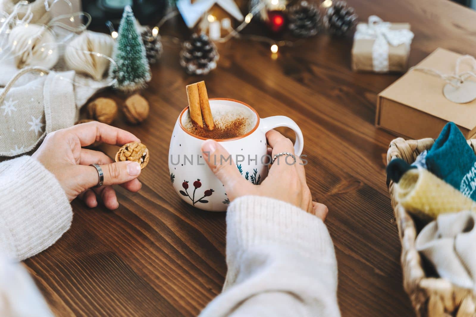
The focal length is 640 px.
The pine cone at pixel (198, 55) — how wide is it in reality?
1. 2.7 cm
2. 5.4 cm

2

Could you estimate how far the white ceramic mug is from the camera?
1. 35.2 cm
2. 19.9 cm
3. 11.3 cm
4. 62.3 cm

4

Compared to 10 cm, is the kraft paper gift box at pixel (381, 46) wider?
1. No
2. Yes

1

